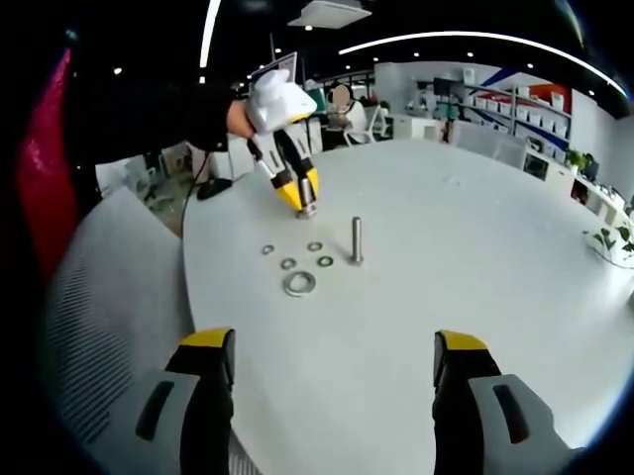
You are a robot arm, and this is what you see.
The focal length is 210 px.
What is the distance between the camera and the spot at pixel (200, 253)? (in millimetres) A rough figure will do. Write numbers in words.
two hundred eighty-seven millimetres
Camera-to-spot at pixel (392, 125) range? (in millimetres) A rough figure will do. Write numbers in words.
three thousand ninety-three millimetres
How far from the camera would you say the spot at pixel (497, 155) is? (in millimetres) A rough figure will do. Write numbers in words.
seven hundred twelve millimetres
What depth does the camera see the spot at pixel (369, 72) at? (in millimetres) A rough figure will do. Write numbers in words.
three thousand nine hundred seventy-four millimetres
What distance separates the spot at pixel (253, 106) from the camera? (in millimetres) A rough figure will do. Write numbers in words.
two hundred eleven millimetres
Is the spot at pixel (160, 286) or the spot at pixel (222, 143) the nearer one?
the spot at pixel (160, 286)
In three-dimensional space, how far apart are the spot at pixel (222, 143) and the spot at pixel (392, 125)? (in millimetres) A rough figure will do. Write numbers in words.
three thousand six hundred twenty-one millimetres
